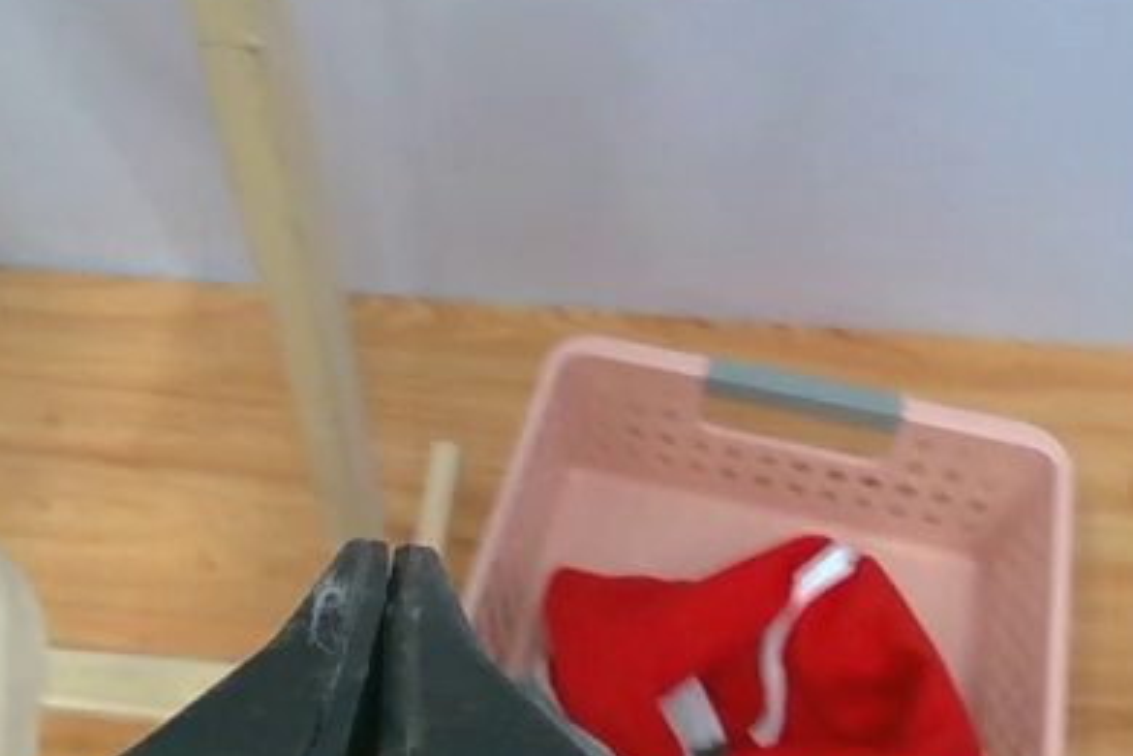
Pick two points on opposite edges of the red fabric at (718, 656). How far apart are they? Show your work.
Real size ≈ 13.0 cm
Edges: (551, 652), (943, 663)
Size in the image = √((943 - 551)² + (663 - 652)²) = 392 px
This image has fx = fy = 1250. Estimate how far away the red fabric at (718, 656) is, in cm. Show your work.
Depth = focal length · real size / size in the image = 1250 · 13.0 / 392 = 41.5 cm
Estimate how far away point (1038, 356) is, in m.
0.614
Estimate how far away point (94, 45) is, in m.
0.558
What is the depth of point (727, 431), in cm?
53.6
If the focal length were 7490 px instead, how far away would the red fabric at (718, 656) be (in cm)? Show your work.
Depth = focal length · real size / size in the image = 7490 · 13.0 / 392 = 248.4 cm
